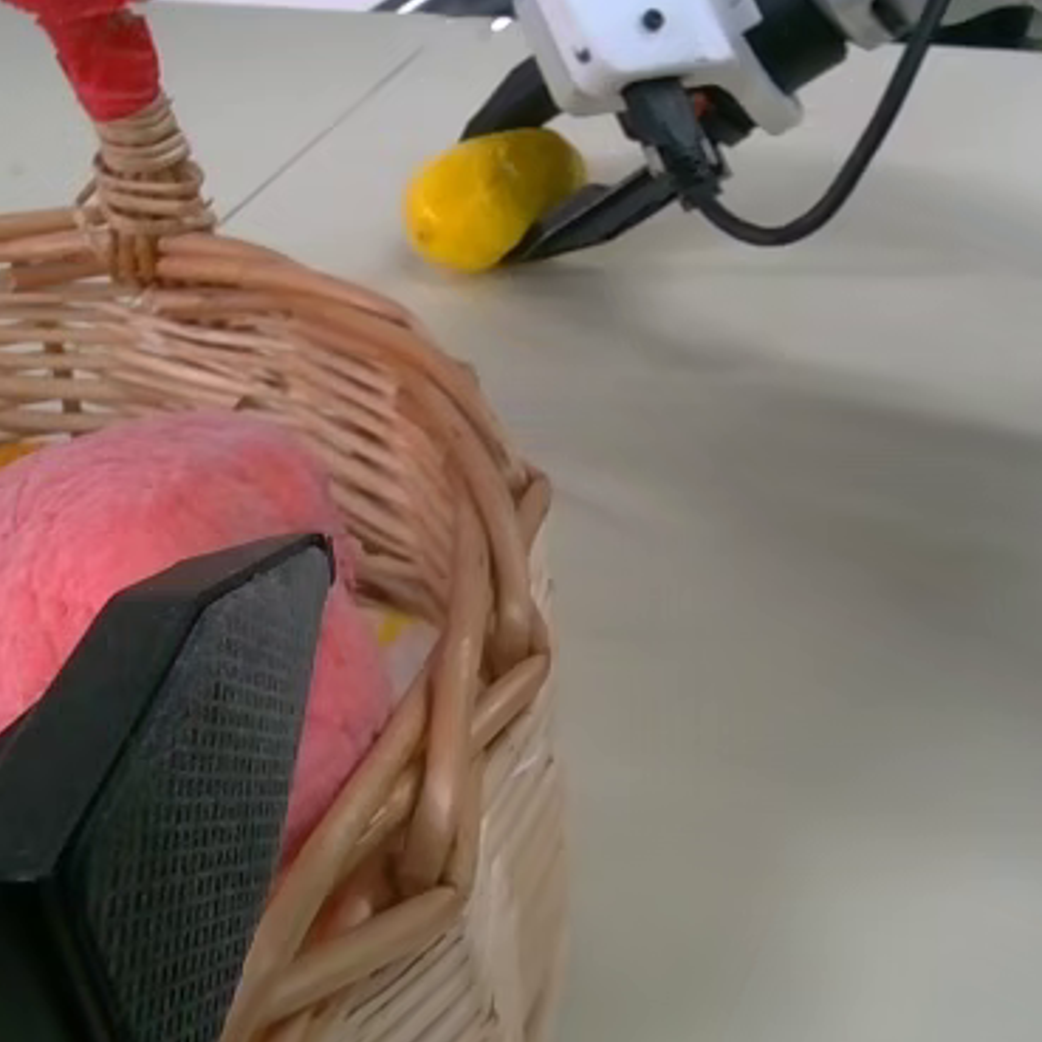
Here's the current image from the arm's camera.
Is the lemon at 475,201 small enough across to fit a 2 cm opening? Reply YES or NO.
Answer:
NO
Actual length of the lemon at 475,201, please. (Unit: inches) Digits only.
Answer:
2.5
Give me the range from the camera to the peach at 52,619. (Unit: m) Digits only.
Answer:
0.128
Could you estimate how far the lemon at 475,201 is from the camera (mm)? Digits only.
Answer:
393
